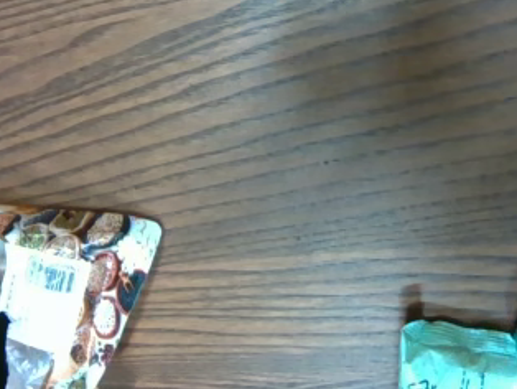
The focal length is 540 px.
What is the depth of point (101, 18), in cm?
23.1
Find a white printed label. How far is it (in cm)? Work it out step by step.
Location: (46, 279)
Edges: (28, 345), (49, 256)
Span in the image = √((49 − 28)² + (345 − 256)²) = 91 px
True span ≈ 4.4 cm
Distance = focal length × true span / span in the image = 540 × 4.4 / 91 = 26.1 cm
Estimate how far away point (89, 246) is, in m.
0.250
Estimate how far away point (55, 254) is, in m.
0.247
